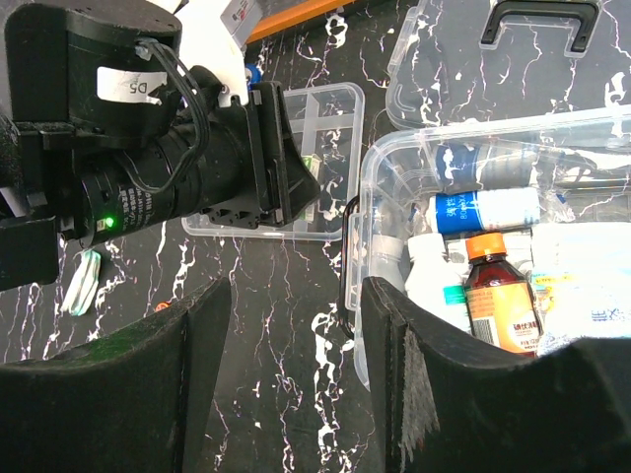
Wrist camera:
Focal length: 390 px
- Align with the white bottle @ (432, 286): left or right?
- Right.
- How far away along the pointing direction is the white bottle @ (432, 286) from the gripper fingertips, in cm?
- Roughly 7.9 centimeters.
